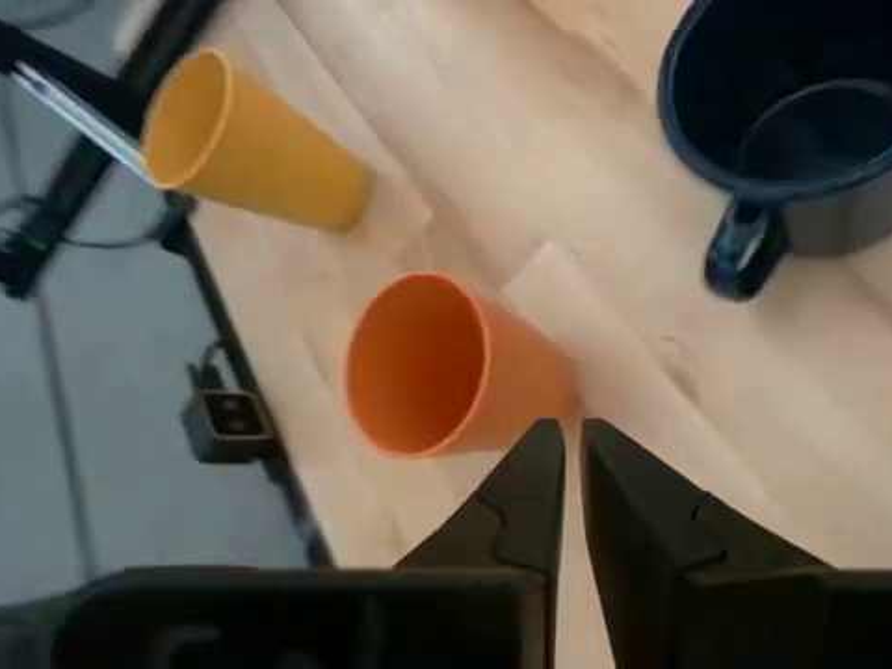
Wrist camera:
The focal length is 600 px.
Question: need to line the fingers up with the orange-red cup seen at (424, 365), which way, left or right?
Answer: left

Question: How far must the jaws travel forward to reach the level of the dark mug seen at (824, 112)?
Answer: approx. 20.1cm

Question: Vertically, in the tool's frame, how far is it from the tool tip's line to the dark mug seen at (824, 112)?
Answer: 5.7cm up

Question: How far should the hand move laterally to line up with the dark mug seen at (824, 112)?
Answer: 13.2cm right

